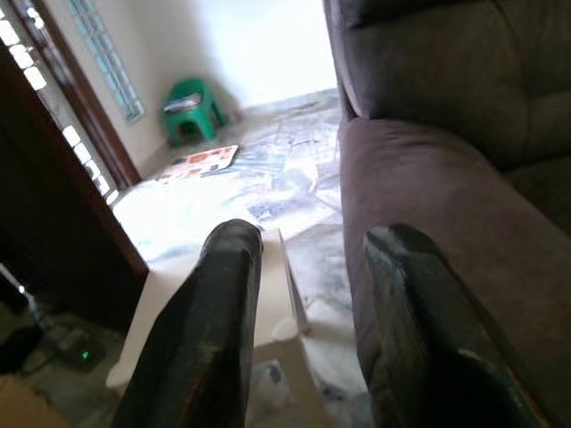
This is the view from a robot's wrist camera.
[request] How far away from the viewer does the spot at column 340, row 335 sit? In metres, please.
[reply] 1.008 m.
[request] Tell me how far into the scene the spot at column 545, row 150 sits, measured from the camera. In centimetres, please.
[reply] 78.2 cm.
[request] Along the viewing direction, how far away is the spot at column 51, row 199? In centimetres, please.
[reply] 85.5 cm.
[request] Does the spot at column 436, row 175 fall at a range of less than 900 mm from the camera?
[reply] Yes.
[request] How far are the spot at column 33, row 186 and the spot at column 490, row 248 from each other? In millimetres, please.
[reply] 955 mm.
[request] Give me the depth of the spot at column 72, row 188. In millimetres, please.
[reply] 784 mm.
